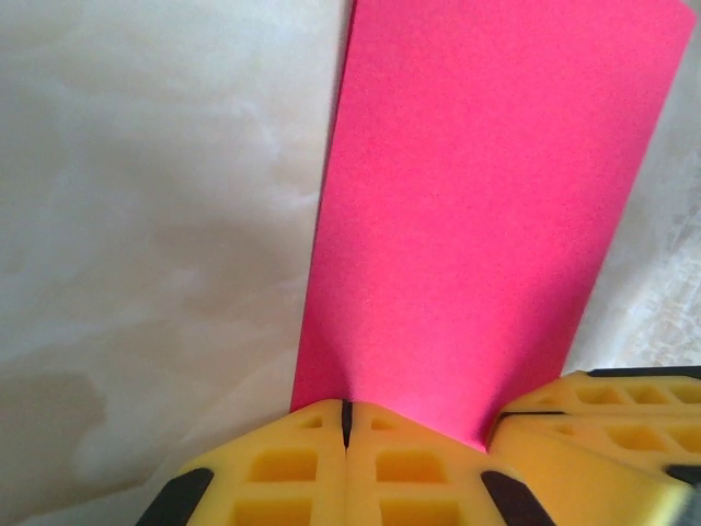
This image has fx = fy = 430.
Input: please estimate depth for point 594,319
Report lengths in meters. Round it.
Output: Around 0.17 meters
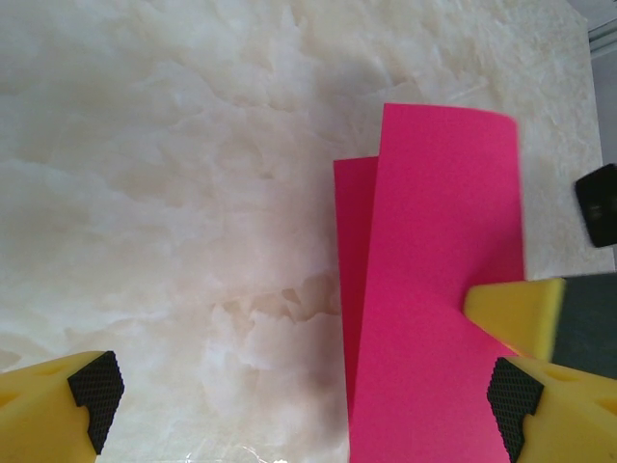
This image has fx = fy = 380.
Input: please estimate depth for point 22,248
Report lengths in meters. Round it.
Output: Around 0.15 meters
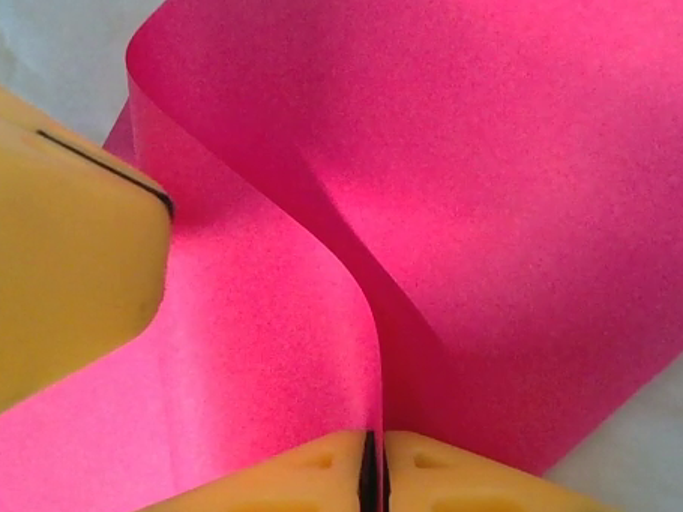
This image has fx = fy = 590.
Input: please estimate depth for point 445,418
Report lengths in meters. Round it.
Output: Around 0.09 meters
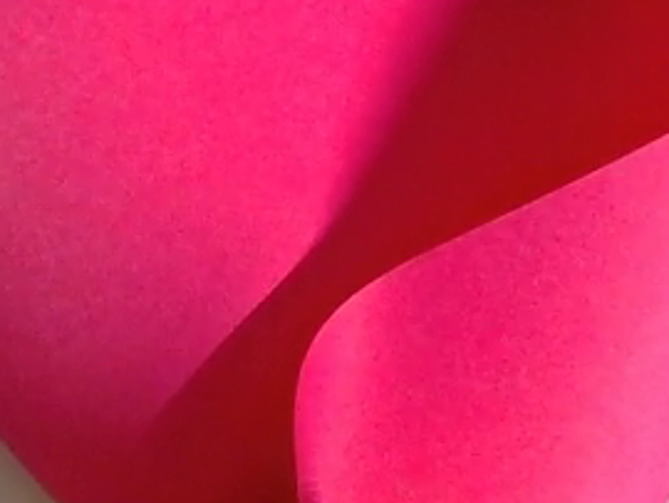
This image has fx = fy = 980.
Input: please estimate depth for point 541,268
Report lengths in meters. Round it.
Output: Around 0.10 meters
